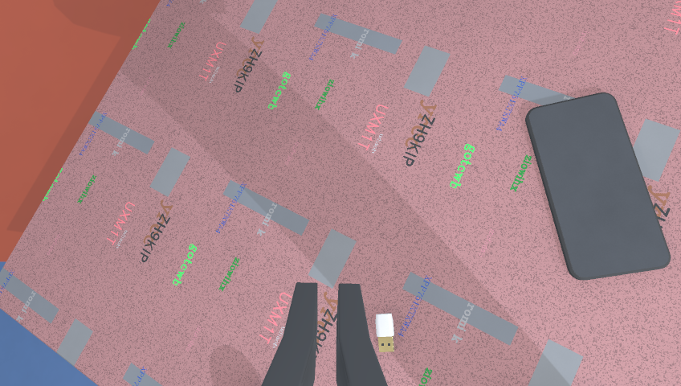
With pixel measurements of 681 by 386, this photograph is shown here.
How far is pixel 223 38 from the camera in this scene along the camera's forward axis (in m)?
0.454

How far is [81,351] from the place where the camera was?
40.9 centimetres

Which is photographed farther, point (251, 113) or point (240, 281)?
point (251, 113)

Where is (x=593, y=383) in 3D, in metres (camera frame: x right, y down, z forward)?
(0.187, 0.141, 0.310)

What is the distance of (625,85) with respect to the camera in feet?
1.150

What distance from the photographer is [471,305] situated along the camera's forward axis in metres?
0.340

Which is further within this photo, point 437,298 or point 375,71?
point 375,71

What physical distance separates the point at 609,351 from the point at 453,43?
28.6cm

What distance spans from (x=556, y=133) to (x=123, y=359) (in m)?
0.440

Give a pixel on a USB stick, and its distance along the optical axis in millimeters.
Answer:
(385, 332), 340 millimeters

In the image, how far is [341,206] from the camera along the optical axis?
0.383 metres

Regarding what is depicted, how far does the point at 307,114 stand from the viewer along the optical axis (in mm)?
411

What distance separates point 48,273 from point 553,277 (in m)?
0.486

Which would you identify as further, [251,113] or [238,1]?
[238,1]

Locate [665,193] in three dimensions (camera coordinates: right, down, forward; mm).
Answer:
(253, 0, 327)

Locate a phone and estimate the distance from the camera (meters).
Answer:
(596, 188), 0.331 meters

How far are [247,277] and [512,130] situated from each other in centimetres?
27.1

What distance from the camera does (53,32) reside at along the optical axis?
0.511 meters

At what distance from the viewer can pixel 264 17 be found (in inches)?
17.63
